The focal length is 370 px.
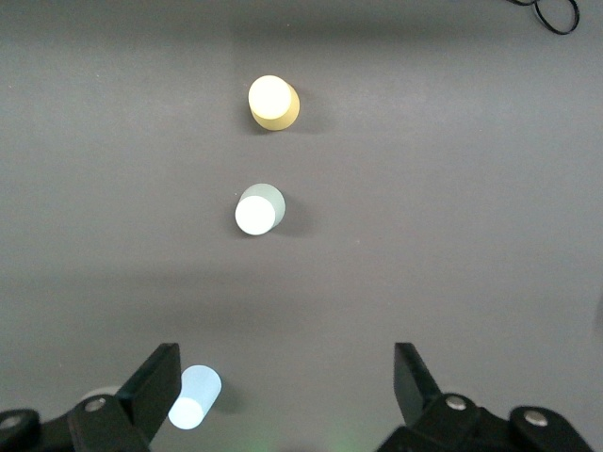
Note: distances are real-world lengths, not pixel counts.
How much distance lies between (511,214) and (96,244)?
0.692 m

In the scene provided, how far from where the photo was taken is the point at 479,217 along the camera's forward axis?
1.950 ft

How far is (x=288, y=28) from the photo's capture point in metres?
0.544

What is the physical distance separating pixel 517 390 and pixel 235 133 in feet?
2.200

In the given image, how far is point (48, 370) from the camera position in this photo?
0.660 metres

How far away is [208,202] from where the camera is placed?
597mm

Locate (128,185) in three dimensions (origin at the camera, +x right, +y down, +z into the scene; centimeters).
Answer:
(-28.7, -6.9, 59.3)

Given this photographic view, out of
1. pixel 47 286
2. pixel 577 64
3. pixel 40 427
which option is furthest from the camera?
pixel 47 286

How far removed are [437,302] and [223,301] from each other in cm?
36.8

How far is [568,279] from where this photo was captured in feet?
2.009

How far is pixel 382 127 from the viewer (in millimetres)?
570

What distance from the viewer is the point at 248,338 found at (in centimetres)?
64.3

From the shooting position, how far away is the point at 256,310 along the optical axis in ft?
2.074

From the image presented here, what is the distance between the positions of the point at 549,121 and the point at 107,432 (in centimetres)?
67.7

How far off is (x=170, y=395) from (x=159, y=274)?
0.519 m

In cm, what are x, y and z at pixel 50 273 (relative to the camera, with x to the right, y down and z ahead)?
(-43.8, 8.0, 62.4)

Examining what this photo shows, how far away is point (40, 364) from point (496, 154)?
2.853 feet

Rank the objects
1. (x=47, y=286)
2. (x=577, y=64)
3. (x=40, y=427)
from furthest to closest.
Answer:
(x=47, y=286), (x=577, y=64), (x=40, y=427)

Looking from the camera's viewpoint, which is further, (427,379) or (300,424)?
(300,424)

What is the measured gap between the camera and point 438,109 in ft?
1.847

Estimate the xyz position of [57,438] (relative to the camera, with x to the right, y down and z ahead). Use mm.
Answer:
(-68, 59, 100)

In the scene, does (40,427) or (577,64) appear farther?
(577,64)
